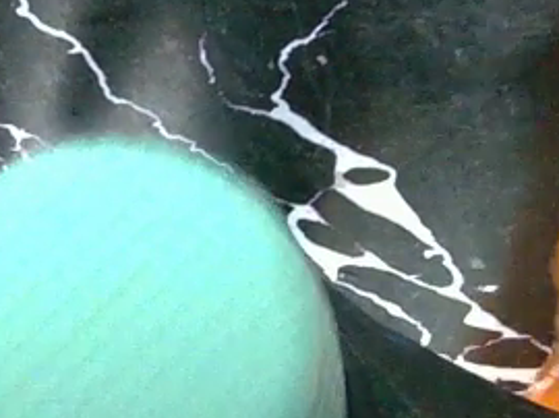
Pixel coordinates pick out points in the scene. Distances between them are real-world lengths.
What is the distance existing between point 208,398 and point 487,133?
0.205ft

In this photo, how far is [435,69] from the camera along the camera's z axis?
0.378 feet

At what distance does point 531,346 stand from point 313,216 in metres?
0.056

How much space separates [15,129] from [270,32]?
54mm

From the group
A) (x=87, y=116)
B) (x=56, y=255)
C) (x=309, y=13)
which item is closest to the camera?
(x=56, y=255)

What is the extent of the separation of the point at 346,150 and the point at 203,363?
2.17 inches

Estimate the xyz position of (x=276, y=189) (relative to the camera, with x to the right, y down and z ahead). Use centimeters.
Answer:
(-0.1, -0.3, 14.2)

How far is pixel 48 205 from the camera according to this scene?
9.2 cm

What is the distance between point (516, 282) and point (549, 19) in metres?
0.061

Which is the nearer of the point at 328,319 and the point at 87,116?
the point at 328,319

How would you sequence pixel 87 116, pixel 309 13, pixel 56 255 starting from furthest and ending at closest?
1. pixel 87 116
2. pixel 309 13
3. pixel 56 255

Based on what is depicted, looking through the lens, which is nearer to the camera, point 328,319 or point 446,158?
point 328,319

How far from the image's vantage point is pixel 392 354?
0.099 metres

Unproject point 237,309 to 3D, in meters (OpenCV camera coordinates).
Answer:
(-0.005, 0.011, 0.089)

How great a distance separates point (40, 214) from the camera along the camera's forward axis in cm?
9.1

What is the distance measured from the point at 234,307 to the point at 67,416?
21 mm

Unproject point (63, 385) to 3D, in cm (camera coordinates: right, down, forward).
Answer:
(-2.2, 1.8, 8.2)

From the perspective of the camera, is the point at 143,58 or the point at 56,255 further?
the point at 143,58

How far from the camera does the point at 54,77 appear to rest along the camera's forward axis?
12.7cm

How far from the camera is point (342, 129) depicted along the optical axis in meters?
0.128

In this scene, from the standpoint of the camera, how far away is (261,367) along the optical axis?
0.288 feet

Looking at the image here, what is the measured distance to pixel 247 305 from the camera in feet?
0.295

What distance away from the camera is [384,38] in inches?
4.41
